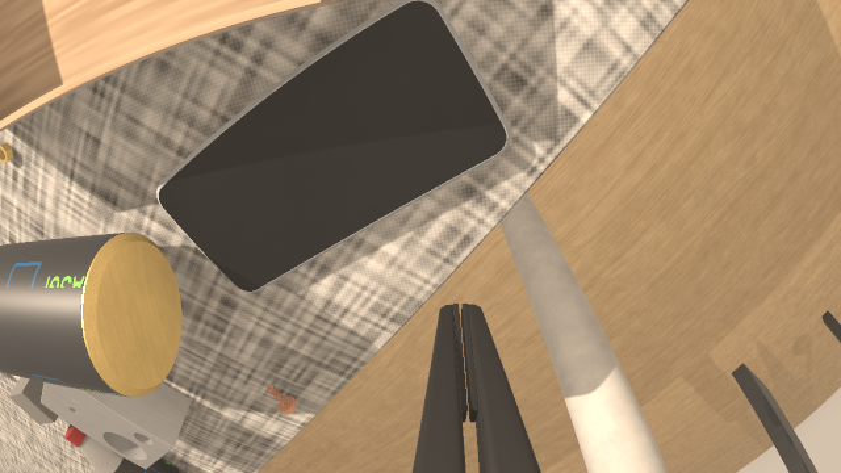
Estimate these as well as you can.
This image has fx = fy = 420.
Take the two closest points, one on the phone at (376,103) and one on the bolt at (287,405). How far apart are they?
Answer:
around 2.9 inches
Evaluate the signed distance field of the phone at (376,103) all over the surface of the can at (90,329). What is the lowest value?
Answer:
around 0.6 inches
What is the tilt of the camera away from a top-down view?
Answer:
around 32 deg
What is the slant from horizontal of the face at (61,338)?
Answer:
around 25 deg
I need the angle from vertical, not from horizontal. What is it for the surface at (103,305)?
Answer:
around 1 deg
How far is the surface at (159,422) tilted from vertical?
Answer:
around 0 deg
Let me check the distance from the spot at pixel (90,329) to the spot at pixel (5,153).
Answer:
around 4.9 inches
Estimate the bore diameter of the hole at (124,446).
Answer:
around 1.4 inches
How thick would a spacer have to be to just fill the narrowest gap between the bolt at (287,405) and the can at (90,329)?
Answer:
around 2.5 inches
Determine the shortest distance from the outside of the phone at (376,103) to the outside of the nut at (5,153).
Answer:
around 4.2 inches
